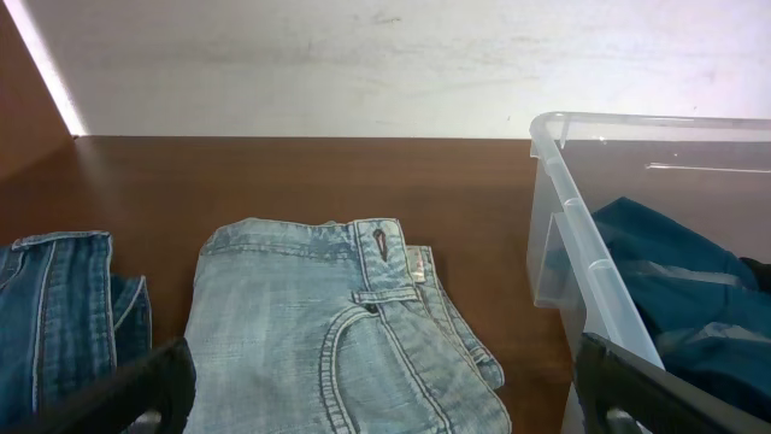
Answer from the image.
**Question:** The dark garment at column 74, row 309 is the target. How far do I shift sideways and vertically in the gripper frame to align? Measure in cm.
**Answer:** left: 21.2 cm and down: 9.9 cm

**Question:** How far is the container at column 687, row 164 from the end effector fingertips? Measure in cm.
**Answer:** 34.2 cm

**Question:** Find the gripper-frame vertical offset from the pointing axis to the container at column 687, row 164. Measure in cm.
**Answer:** down: 2.8 cm

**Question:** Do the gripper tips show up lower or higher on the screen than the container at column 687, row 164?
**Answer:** lower

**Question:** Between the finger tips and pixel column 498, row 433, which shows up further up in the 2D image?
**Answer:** the finger tips

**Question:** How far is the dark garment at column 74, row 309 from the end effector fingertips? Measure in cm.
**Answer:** 27.1 cm

